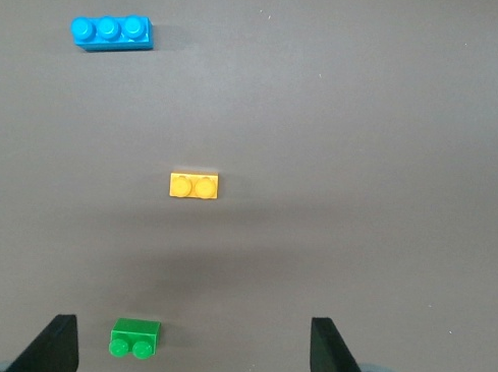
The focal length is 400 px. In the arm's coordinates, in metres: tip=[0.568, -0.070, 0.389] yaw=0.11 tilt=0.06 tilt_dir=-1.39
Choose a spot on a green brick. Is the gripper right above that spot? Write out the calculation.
Green brick: pixel (135, 337)
Where the gripper would land: (212, 183)
Error right in the picture ≈ -0.111 m
Error up in the picture ≈ -0.216 m
Picture right, in the arm's axes = (cos(yaw), sin(yaw)) = (cos(0.11), sin(0.11)) = (0.994, 0.110)
Picture up, in the arm's axes = (-sin(yaw), cos(yaw)) = (-0.110, 0.994)
Move = error right * picture right + error up * picture up = -0.111 * (0.994, 0.110) + (-0.216) * (-0.110, 0.994) = (-0.087, -0.227) m
Target = tip + move = (0.568, -0.070) + (-0.087, -0.227) = (0.481, -0.297) m
Length of the move = sqrt((-0.087)^2 + (-0.227)^2) = 0.243 m
Lined up (within 0.02 m)? 0.243 >= 0.02, so no
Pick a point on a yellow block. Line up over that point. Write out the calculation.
Yellow block: pixel (194, 185)
Where the gripper would land: (212, 183)
Error right in the picture ≈ -0.024 m
Error up in the picture ≈ -0.002 m
Picture right, in the arm's axes = (cos(yaw), sin(yaw)) = (cos(0.11), sin(0.11)) = (0.994, 0.110)
Picture up, in the arm's axes = (-sin(yaw), cos(yaw)) = (-0.110, 0.994)
Move = error right * picture right + error up * picture up = -0.024 * (0.994, 0.110) + (-0.002) * (-0.110, 0.994) = (-0.024, -0.005) m
Target = tip + move = (0.568, -0.070) + (-0.024, -0.005) = (0.544, -0.075) m
Length of the move = sqrt((-0.024)^2 + (-0.005)^2) = 0.025 m
Already lined up (within 0.02 m)? 0.025 >= 0.02, so no
